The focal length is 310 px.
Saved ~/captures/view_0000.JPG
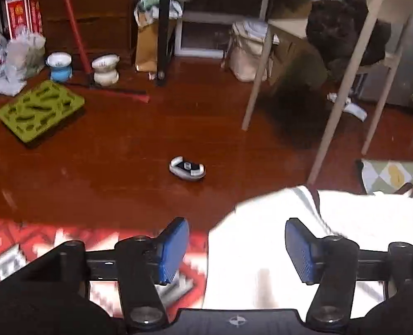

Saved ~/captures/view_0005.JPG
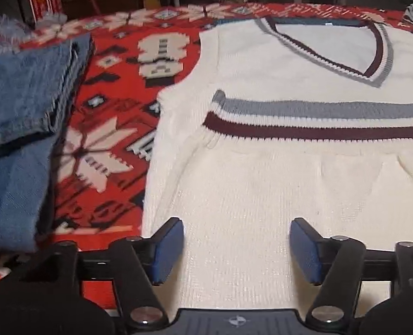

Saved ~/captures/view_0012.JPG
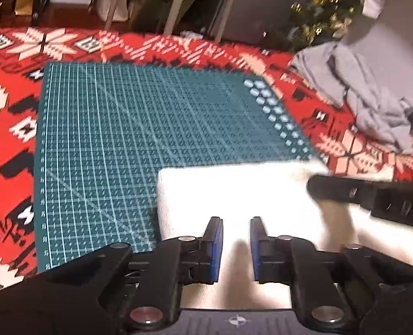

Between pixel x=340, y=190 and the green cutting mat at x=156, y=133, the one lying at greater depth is the green cutting mat at x=156, y=133.
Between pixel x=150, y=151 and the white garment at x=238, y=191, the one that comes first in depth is the white garment at x=238, y=191.
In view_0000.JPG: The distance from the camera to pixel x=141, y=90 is 1.3 m.
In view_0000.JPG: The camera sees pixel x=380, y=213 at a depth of 0.3 m.
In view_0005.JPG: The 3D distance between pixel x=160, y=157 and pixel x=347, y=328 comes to 0.2 m.
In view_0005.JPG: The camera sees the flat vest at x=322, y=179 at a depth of 0.2 m.
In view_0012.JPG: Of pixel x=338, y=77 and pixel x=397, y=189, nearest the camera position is pixel x=397, y=189.
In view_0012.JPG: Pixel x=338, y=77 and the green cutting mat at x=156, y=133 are 0.4 m apart.
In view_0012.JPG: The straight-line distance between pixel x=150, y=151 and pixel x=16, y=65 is 0.2 m.
